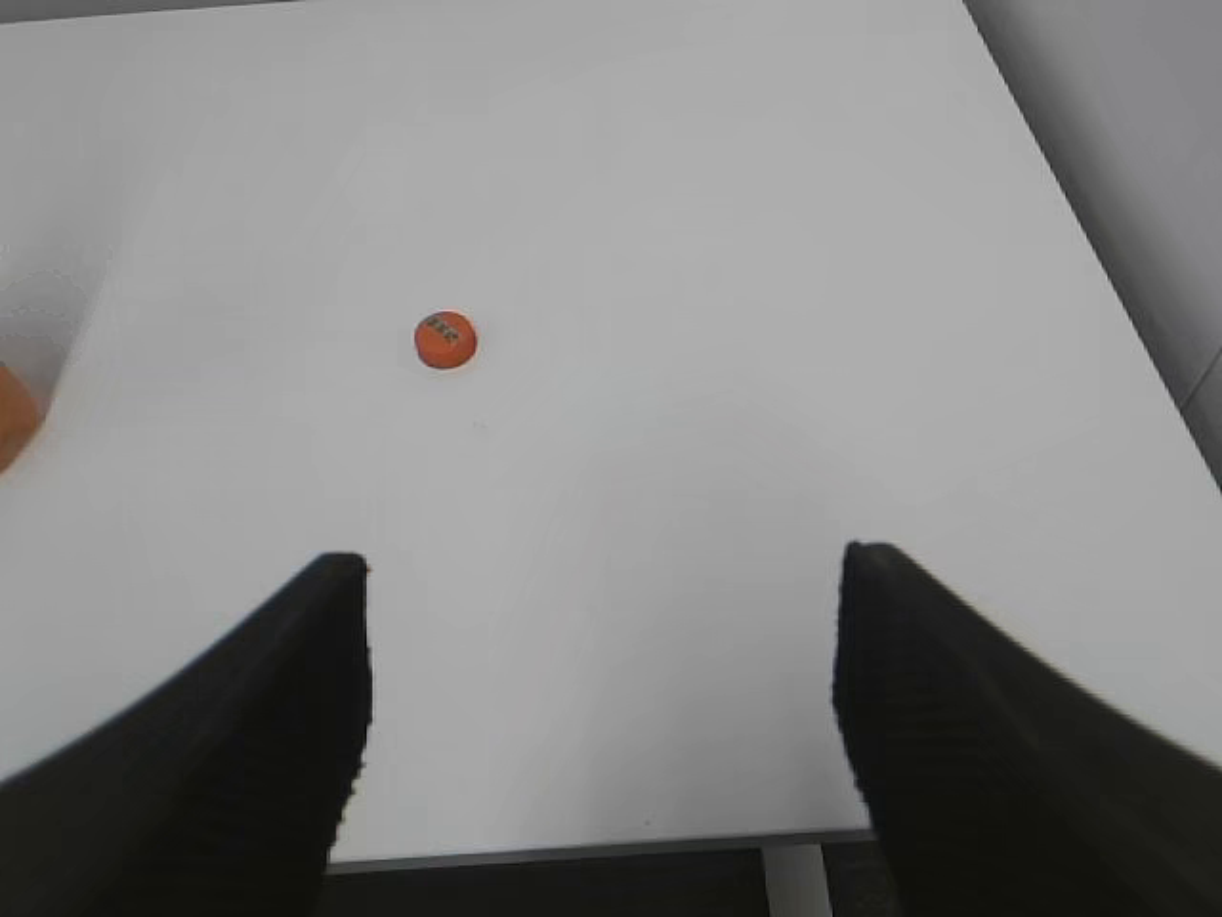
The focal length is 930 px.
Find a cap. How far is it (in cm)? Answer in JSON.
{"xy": [445, 342], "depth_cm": 46.2}
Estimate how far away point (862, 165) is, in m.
0.542
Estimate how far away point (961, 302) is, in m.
0.474
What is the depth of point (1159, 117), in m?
0.484
